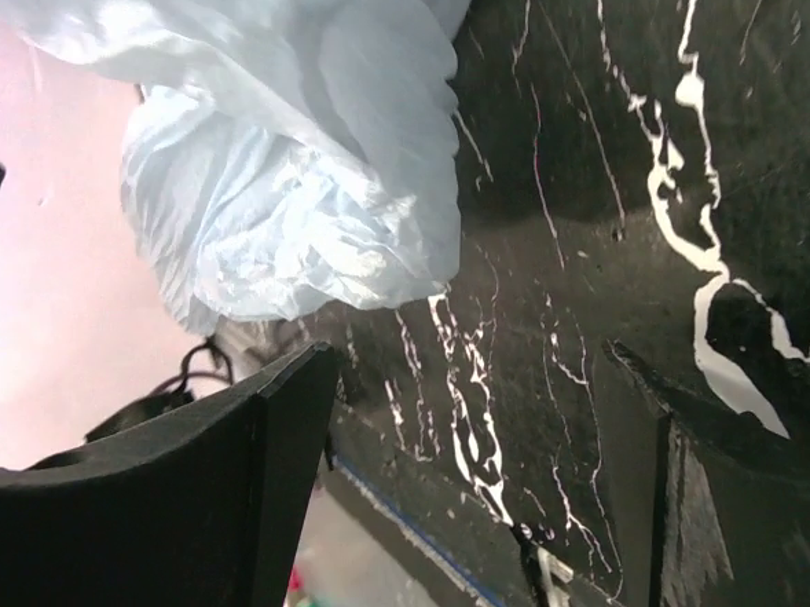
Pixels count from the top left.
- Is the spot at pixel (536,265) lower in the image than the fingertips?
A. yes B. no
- B. no
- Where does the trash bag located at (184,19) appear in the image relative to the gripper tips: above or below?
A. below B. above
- B. above
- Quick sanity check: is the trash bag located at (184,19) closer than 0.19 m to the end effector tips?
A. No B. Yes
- B. Yes
